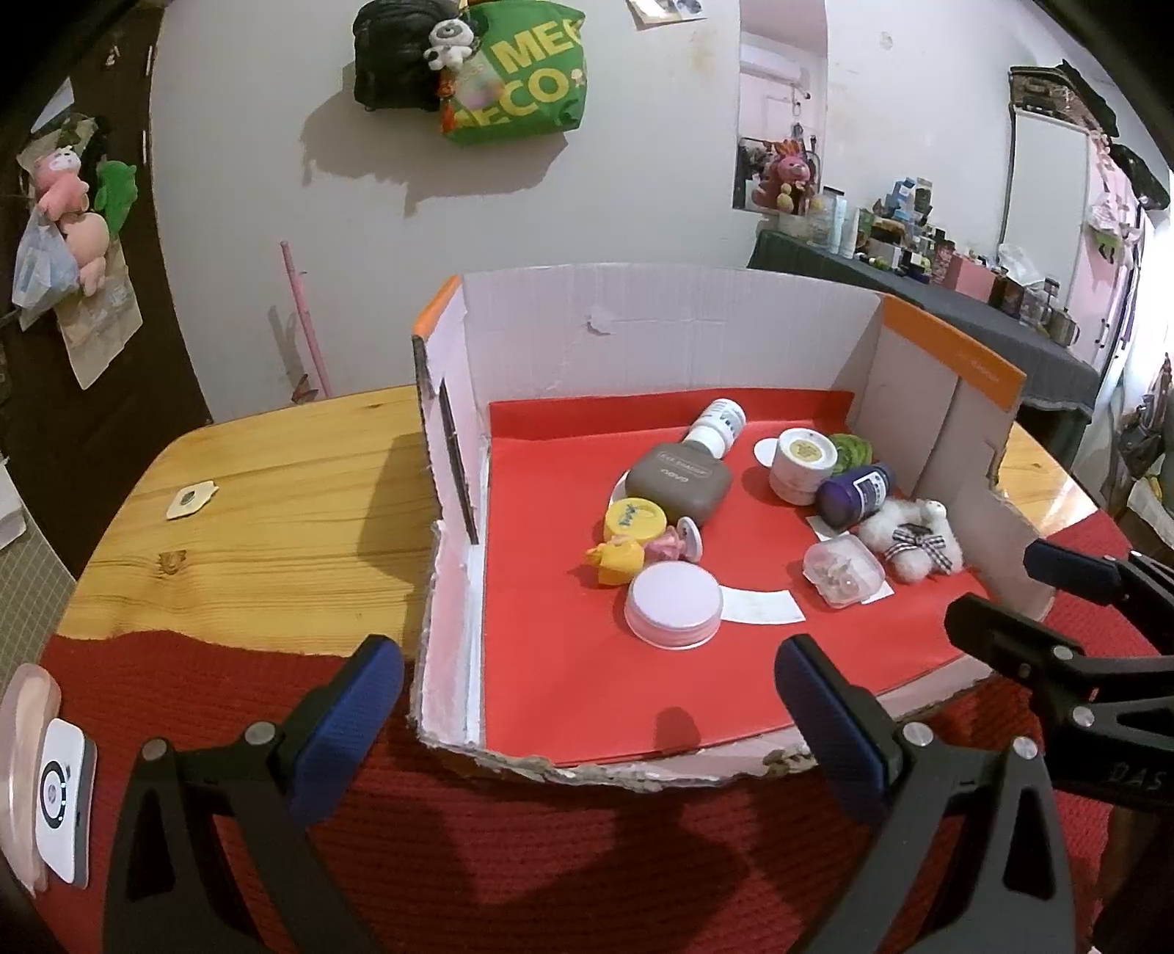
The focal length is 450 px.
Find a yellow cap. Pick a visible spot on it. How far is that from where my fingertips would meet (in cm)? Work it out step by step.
Where the fingertips would meet: pixel (587, 626), depth ≈ 13.1 cm
Yellow cap: pixel (637, 518), depth ≈ 20.8 cm
Ahead = object depth - fingertip depth = 20.8 - 13.1 = 7.7 cm
Right of the fingertips ≈ 2.3 cm
Down from the fingertips ≈ -3.0 cm
Straight-line distance = √(ahead² + right² + down²) = √(7.7² + 2.3² + (-3.0)²) = 8.6 cm
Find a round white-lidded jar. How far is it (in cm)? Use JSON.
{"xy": [805, 455], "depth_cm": 22.6}
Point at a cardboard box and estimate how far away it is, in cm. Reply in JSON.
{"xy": [935, 402], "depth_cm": 21.0}
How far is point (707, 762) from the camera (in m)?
0.118
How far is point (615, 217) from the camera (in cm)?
102.3
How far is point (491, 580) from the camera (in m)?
0.197
